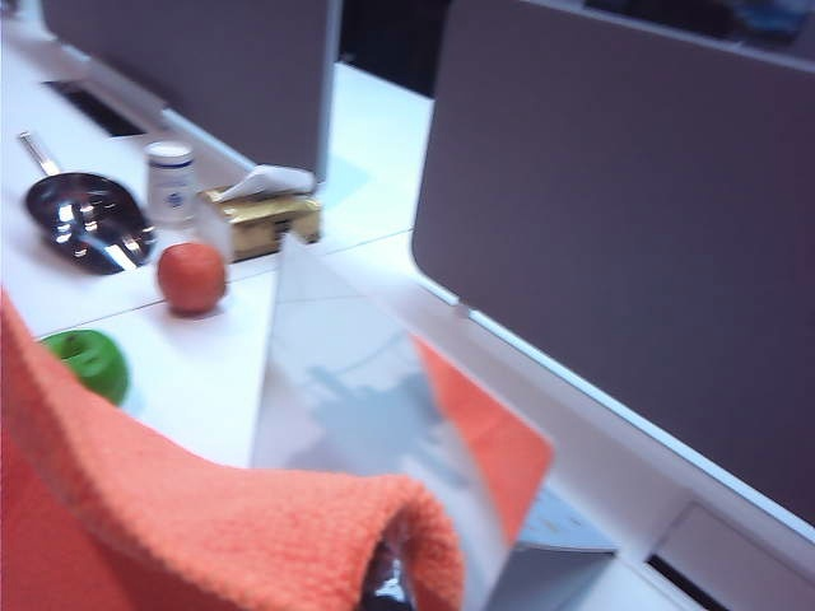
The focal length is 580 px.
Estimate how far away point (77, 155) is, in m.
0.933
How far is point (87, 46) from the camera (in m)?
1.330
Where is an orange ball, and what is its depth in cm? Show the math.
Position in the image: (191, 266)
Edge pixels: (191, 242), (191, 313)
Span in the image = 313 - 242 = 71 px
Actual span ≈ 7.5 cm
Depth = focal length × actual span / span in the image = 580 × 7.5 / 71 = 61.3 cm
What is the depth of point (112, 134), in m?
1.041
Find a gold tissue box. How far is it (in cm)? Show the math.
Position in the image: (245, 228)
Edge pixels: (197, 220), (319, 235)
Span in the image = √((319 - 197)² + (235 - 220)²) = 123 px
Actual span ≈ 15.9 cm
Depth = focal length × actual span / span in the image = 580 × 15.9 / 123 = 75.0 cm
